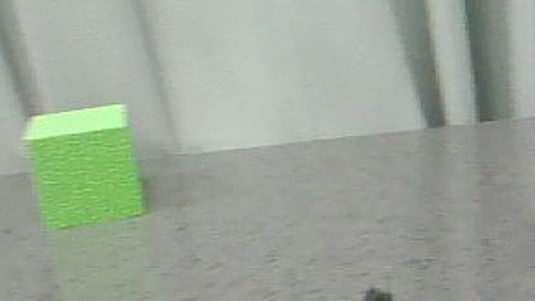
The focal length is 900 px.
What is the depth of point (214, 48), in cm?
69.0
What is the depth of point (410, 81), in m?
0.705
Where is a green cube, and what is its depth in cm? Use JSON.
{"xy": [79, 147], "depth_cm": 55.2}
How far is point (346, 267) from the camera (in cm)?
47.4
